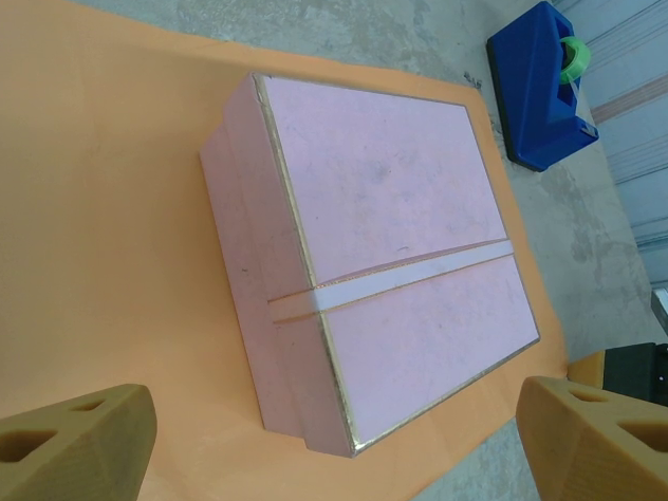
Question: Between point <78, 405> and point <582, 154>, which is at greater depth?
[A] point <78, 405>
[B] point <582, 154>
Answer: B

Question: Tell me how far into the scene point <165, 237> sits, measured from the camera.
[A] 19.2 cm
[B] 9.6 cm
Answer: A

Question: Is point <379, 212> at a shallower depth than point <566, 363>?
[A] No
[B] Yes
Answer: B

Question: is point <636, 330> nearer to camera compared to point <359, 189>
[A] No
[B] Yes
Answer: A

Question: So how far is point <379, 212> from point <636, 330>?
[A] 76.7 cm
[B] 50.0 cm
Answer: B

Question: If I drew a straight line from point <165, 237> to point <566, 363>, how long would it be?
[A] 95.7 cm
[B] 37.1 cm
[C] 59.6 cm
Answer: B

